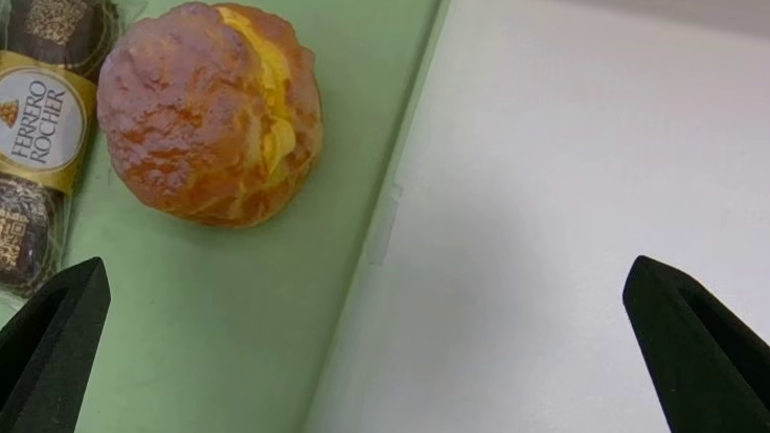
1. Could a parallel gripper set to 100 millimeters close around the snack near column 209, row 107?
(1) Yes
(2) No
1
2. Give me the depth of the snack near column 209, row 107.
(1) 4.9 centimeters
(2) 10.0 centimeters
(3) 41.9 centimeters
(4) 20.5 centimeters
4
